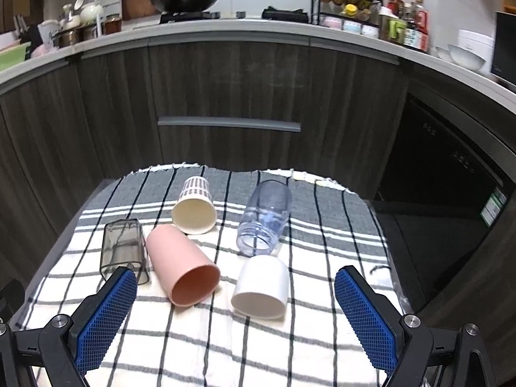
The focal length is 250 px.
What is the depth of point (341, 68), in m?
0.750
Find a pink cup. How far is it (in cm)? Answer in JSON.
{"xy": [172, 251], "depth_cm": 30.1}
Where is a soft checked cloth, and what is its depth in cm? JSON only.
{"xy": [203, 373], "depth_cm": 23.5}
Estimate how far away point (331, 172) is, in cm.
103.0
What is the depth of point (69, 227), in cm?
96.6
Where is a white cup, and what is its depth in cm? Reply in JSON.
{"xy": [262, 291], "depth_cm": 26.0}
